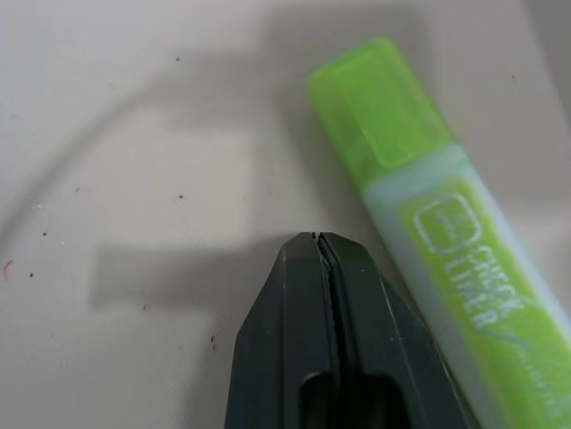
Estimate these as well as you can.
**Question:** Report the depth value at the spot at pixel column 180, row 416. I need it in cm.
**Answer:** 9.3 cm.

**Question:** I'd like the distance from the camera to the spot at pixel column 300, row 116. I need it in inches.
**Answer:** 4.2 in.

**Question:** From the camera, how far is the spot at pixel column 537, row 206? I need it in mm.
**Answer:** 99 mm.

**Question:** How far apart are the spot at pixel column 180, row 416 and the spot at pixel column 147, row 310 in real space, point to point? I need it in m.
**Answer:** 0.025 m.

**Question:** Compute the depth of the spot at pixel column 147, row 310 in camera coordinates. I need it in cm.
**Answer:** 9.9 cm.

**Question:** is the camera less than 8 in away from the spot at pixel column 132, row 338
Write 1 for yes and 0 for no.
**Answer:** 1

